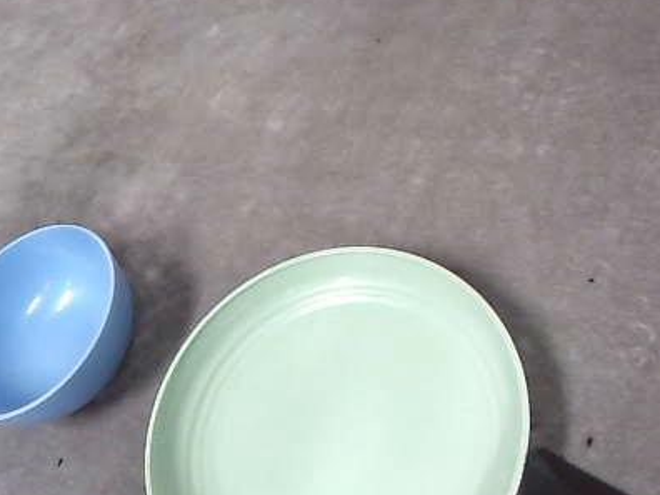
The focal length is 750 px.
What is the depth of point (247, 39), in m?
0.592
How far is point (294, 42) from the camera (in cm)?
56.3
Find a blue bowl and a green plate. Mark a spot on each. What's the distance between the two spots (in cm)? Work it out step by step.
Blue bowl: at (39, 329), depth ≈ 52.1 cm
Green plate: at (339, 430), depth ≈ 38.5 cm
Offset across the image ≈ 19.7 cm
Depth offset = 52.1 - 38.5 = 13.6 cm
Total distance = sqrt(offset across the image^2 + depth offset^2) = sqrt(19.7^2 + 13.6^2) = 23.9 cm
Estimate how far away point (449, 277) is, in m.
0.374
